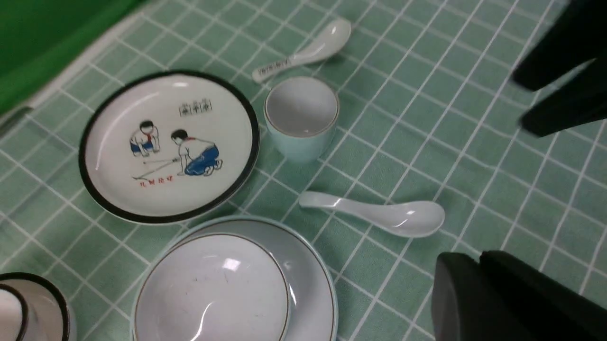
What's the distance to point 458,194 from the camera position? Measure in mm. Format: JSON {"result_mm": 454}
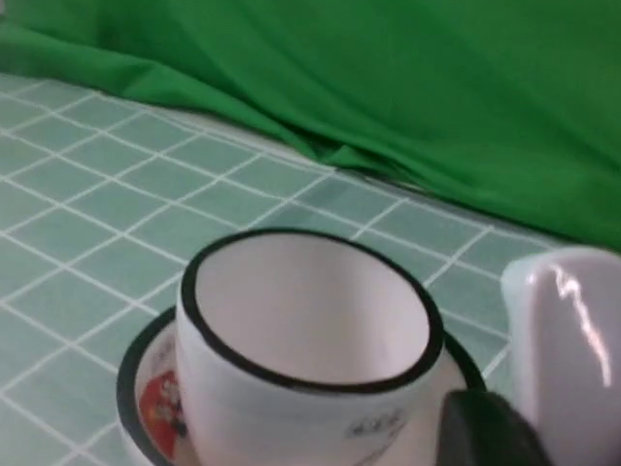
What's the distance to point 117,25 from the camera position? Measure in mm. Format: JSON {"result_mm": 582}
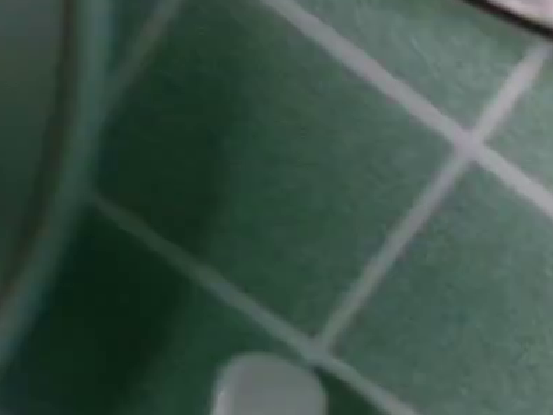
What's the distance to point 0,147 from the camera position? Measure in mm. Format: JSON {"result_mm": 172}
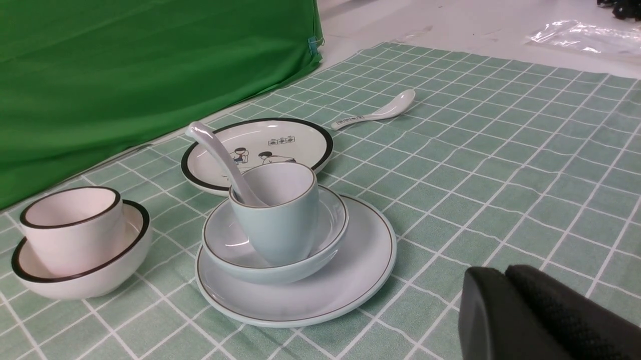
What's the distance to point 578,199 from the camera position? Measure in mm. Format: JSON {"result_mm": 466}
